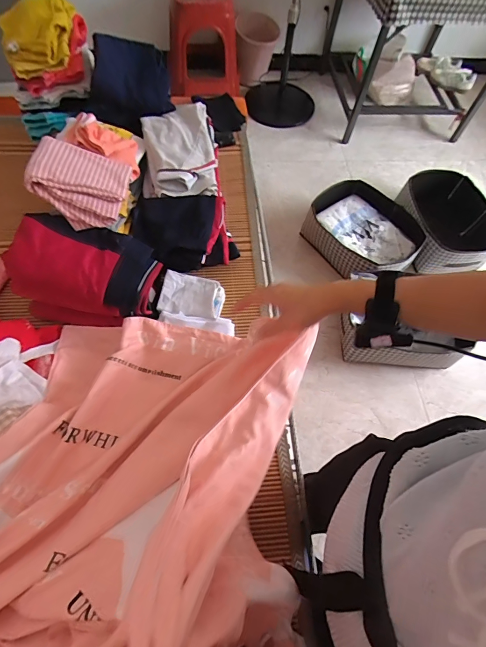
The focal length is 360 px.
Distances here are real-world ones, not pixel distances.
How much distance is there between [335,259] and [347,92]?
63.08 inches

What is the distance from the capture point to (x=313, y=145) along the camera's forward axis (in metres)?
2.141

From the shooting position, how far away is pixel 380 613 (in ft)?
1.012

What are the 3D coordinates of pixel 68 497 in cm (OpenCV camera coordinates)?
(-30.6, 30.6, 63.9)

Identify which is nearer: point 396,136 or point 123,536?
point 123,536

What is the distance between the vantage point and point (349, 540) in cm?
37.2

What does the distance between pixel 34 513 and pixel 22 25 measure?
1159 mm

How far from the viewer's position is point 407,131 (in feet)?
6.815

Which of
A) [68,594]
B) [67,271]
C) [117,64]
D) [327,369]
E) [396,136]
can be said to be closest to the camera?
[68,594]

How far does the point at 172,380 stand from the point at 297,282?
38.81 inches

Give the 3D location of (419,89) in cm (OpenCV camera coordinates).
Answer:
(104.3, -138.2, 214.7)

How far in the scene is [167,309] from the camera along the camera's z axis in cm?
86.7

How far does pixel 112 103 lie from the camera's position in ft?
3.380

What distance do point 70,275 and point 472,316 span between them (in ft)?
2.363

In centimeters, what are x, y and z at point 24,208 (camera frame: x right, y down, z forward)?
(-62.6, -32.8, 104.0)

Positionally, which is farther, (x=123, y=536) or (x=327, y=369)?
(x=327, y=369)

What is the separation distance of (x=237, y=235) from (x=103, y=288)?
16.38 inches

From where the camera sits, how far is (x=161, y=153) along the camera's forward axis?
3.266 feet

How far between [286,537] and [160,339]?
0.473m

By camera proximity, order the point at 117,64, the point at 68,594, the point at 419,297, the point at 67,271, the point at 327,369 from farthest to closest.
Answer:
the point at 327,369 → the point at 117,64 → the point at 67,271 → the point at 68,594 → the point at 419,297

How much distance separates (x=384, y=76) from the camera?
2.125 meters

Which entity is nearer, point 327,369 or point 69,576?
point 69,576

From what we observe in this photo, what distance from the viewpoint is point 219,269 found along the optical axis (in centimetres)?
92.7
